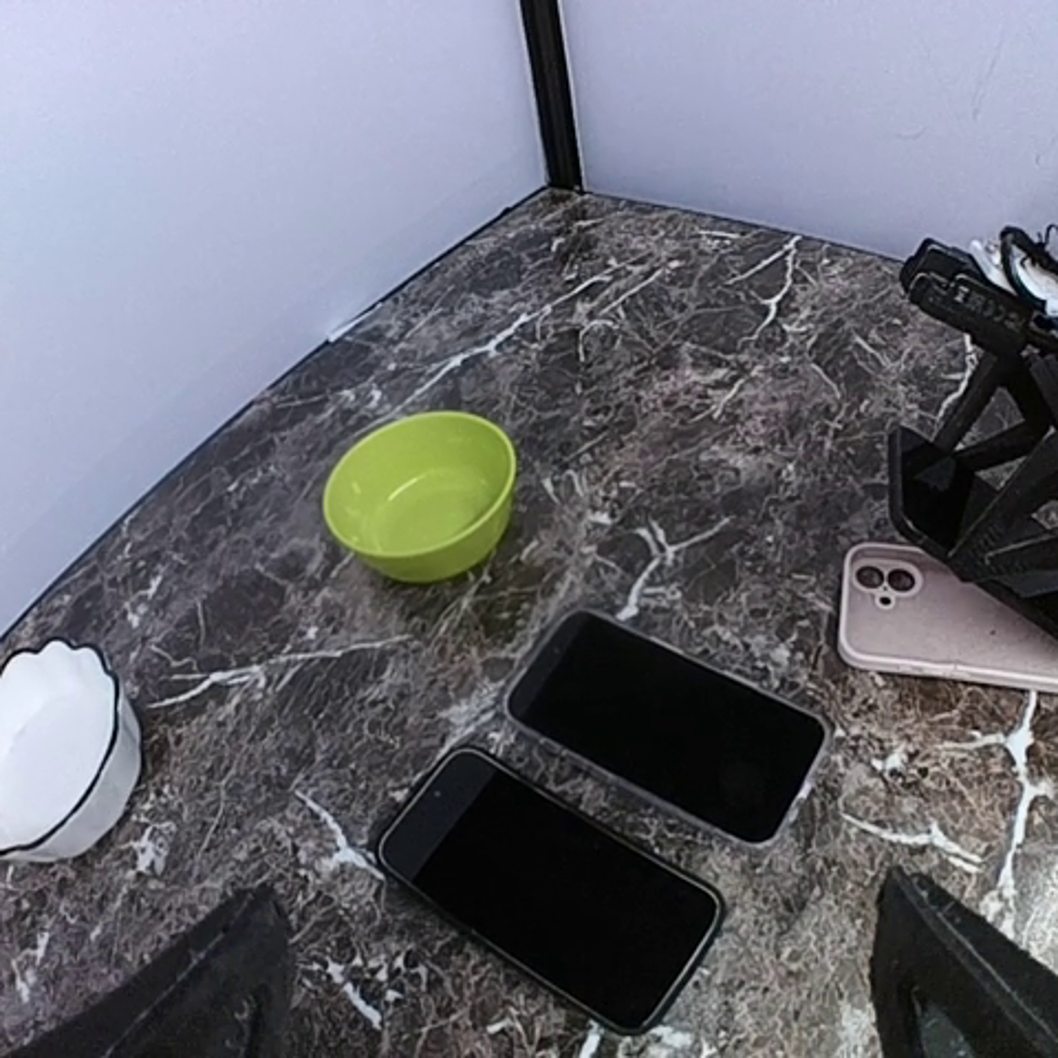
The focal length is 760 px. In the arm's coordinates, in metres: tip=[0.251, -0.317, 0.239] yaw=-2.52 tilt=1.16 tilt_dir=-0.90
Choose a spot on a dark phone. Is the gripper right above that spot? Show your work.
Dark phone: pixel (607, 924)
Spot straight below the gripper: (649, 1042)
Gap right in the image ≈ -0.016 m
Gap up in the image ≈ 0.052 m
Image right, in the arm's axes = (cos(yaw), sin(yaw)) = (cos(-2.52), sin(-2.52)) = (-0.813, -0.582)
Image up, in the arm's axes = (-sin(yaw), cos(yaw)) = (0.582, -0.813)
Move = gap right × image right + gap up × image up = -0.016 × (-0.813, -0.582) + 0.052 × (0.582, -0.813) = (0.043, -0.033) m
Target = tip + move = (0.251, -0.317) + (0.043, -0.033) = (0.294, -0.350) m
Distance to move = √(0.043² + (-0.033)²) = 0.054 m
Lined up (within 0.02 m)? 0.054 ≥ 0.02, so no
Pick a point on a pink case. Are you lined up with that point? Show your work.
Pink case: pixel (940, 627)
Spot straight below the gripper: (649, 1042)
Gap right in the image ≈ 0.166 m
Gap up in the image ≈ 0.187 m
Image right, in the arm's axes = (cos(yaw), sin(yaw)) = (cos(-2.52), sin(-2.52)) = (-0.813, -0.582)
Image up, in the arm's axes = (-sin(yaw), cos(yaw)) = (0.582, -0.813)
Move = gap right × image right + gap up × image up = 0.166 × (-0.813, -0.582) + 0.187 × (0.582, -0.813) = (-0.026, -0.249) m
Target = tip + move = (0.251, -0.317) + (-0.026, -0.249) = (0.225, -0.566) m
Distance to move = √((-0.026)² + (-0.249)²) = 0.250 m
Lined up (within 0.02 m)? 0.250 ≥ 0.02, so no
